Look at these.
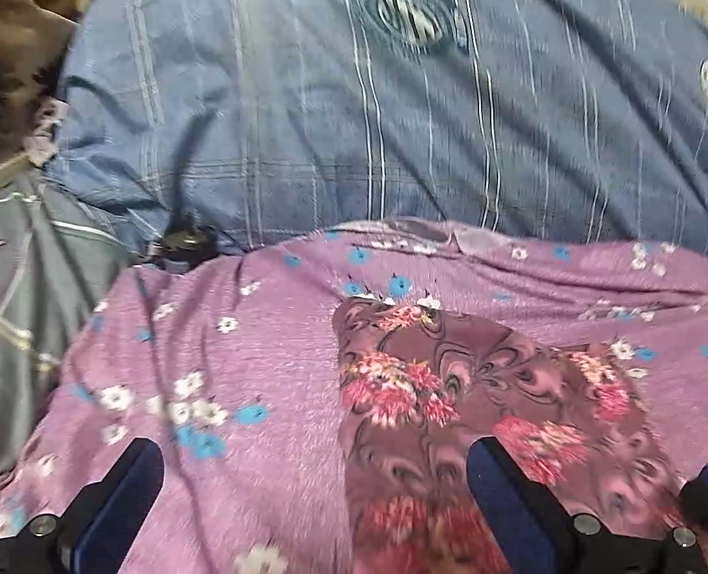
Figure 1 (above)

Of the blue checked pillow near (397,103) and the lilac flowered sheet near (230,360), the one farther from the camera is the blue checked pillow.
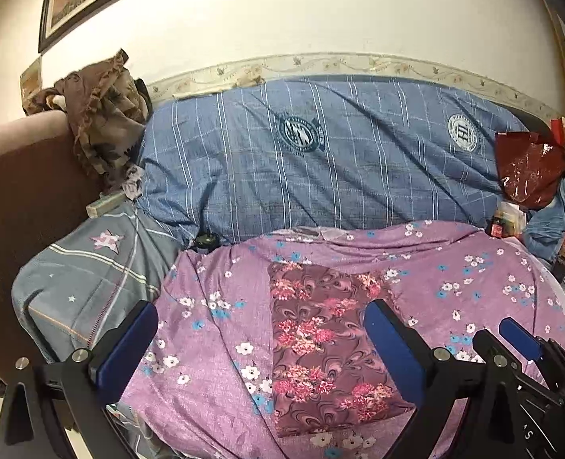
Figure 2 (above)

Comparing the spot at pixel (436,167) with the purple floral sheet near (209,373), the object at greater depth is the spot at pixel (436,167).
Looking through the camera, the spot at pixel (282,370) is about 11 inches away.
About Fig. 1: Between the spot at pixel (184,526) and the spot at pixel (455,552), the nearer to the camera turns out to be the spot at pixel (455,552).
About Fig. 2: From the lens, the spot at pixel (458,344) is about 12 inches away.
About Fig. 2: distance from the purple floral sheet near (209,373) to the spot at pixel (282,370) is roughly 4 inches
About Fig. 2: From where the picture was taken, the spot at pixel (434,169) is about 23 inches away.
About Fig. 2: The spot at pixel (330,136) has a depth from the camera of 25 inches.
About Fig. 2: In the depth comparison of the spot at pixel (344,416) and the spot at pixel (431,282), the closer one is the spot at pixel (344,416).
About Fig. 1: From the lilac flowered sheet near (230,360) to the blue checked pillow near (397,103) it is 13 inches.
